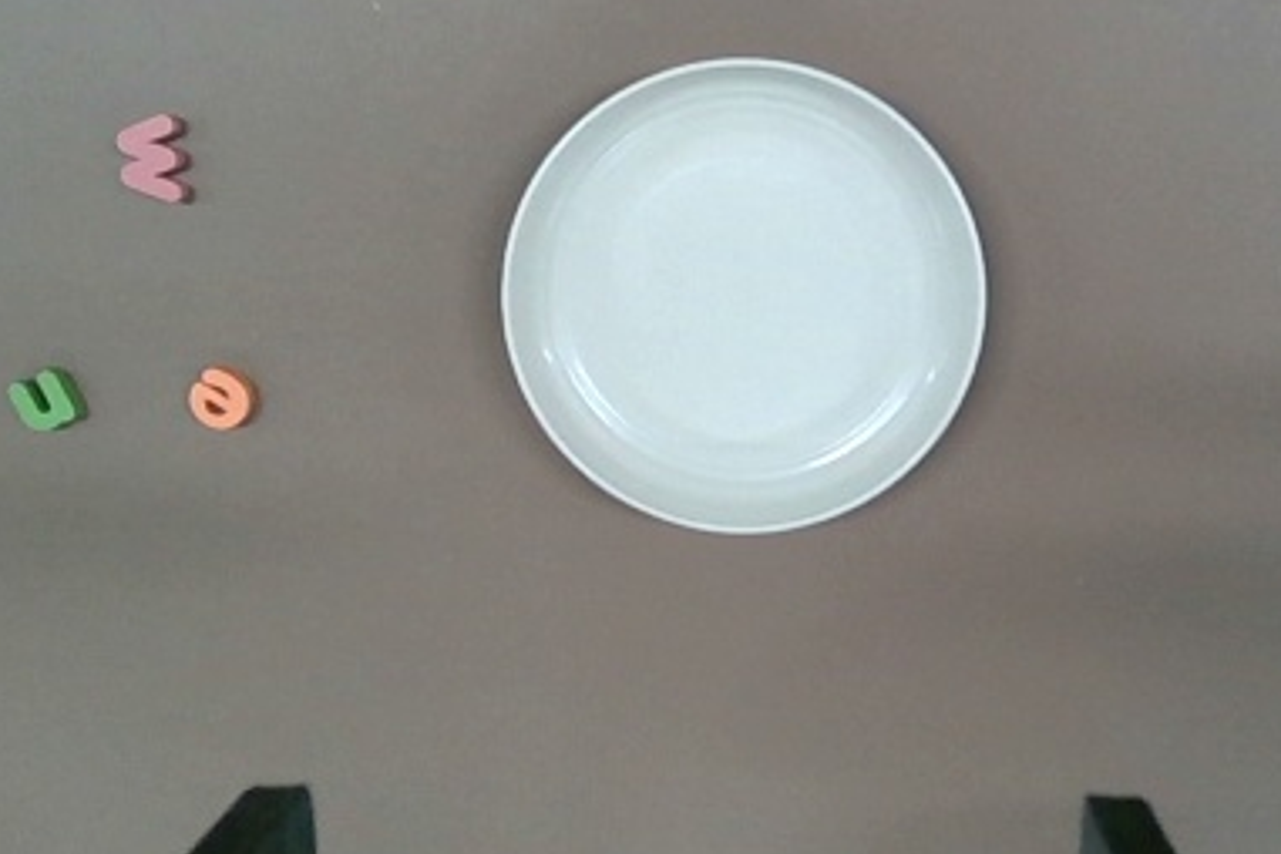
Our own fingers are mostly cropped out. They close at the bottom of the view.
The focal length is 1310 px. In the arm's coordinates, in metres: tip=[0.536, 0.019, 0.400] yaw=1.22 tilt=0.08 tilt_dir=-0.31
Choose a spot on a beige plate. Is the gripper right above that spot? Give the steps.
Beige plate: pixel (748, 294)
Spot straight below the gripper: (757, 307)
Error right in the picture ≈ -0.003 m
Error up in the picture ≈ 0.005 m
Picture right, in the arm's axes = (cos(yaw), sin(yaw)) = (cos(1.22), sin(1.22)) = (0.344, 0.939)
Picture up, in the arm's axes = (-sin(yaw), cos(yaw)) = (-0.939, 0.344)
Move = error right * picture right + error up * picture up = -0.003 * (0.344, 0.939) + 0.005 * (-0.939, 0.344) = (-0.006, -0.001) m
Goal = tip + move = (0.536, 0.019) + (-0.006, -0.001) = (0.530, 0.018) m
Distance to move = sqrt((-0.006)^2 + (-0.001)^2) = 0.006 m
Lined up (within 0.02 m)? 0.006 < 0.02, so yes
